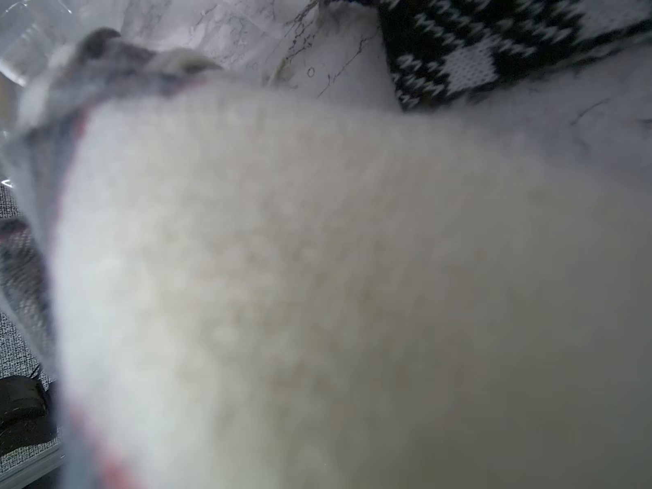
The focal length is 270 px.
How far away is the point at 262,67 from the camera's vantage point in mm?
201

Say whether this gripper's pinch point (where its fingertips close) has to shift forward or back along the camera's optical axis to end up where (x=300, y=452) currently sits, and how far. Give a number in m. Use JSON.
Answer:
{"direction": "back", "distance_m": 0.037}

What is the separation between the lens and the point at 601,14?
10.9 cm

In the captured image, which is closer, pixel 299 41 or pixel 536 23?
pixel 536 23

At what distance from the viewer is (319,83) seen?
176 mm

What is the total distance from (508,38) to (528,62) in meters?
0.013

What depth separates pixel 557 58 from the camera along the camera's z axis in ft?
0.384

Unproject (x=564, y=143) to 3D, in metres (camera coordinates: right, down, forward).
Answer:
(0.101, -0.040, 0.122)

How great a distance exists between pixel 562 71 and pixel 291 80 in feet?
0.481

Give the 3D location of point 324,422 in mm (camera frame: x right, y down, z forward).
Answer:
(-1, 37, 62)

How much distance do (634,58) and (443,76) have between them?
6.6cm

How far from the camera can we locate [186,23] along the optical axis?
0.247 m

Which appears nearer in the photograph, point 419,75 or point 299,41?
point 419,75

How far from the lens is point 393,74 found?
149mm

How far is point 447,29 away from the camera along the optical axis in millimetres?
134

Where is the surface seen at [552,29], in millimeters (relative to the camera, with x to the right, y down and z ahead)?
(92, -82, 116)

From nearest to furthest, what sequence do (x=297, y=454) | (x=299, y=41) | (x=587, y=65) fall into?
(x=297, y=454) → (x=587, y=65) → (x=299, y=41)

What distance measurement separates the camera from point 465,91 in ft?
0.444

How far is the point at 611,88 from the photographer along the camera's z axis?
11.3 centimetres

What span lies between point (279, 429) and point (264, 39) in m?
0.229

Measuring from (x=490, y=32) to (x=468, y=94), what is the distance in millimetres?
24

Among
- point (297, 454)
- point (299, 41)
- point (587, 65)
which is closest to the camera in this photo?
point (297, 454)

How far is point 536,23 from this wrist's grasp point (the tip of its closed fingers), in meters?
0.165

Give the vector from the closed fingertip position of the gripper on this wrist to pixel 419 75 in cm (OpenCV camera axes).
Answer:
(5.3, -13.0, 4.6)

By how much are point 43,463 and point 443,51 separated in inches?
40.78
